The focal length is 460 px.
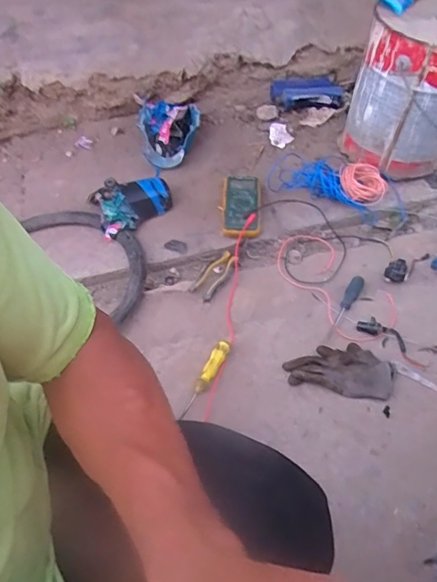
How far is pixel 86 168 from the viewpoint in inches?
53.66

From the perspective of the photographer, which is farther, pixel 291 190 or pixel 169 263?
pixel 291 190

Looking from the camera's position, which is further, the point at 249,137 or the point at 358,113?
the point at 249,137

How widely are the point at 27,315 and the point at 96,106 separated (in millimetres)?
1281

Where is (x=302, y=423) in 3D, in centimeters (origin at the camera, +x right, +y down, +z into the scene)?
(15.4, 24.2, 83.9)

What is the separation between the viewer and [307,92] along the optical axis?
1.47 meters

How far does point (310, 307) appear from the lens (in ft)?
3.29

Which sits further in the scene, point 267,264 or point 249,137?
point 249,137

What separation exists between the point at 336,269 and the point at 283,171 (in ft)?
1.12

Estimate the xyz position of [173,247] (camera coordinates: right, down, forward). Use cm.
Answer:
(-11.1, -10.7, 113.6)

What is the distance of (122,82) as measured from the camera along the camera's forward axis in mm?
1371

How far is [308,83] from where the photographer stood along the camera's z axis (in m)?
1.49

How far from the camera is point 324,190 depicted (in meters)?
1.20

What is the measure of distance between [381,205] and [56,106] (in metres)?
1.00

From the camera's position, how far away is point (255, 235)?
3.683 feet

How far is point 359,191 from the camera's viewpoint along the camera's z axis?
119.1 centimetres

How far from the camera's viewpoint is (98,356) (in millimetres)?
369

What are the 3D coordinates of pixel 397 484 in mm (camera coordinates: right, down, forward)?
(300, 325, 769)

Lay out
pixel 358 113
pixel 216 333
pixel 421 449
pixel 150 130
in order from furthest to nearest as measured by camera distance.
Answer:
pixel 150 130
pixel 358 113
pixel 216 333
pixel 421 449

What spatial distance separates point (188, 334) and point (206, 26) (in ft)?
3.23

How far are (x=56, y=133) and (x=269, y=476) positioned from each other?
1.27m

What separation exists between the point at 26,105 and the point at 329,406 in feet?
4.02

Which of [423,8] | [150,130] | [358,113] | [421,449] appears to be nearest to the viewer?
[421,449]
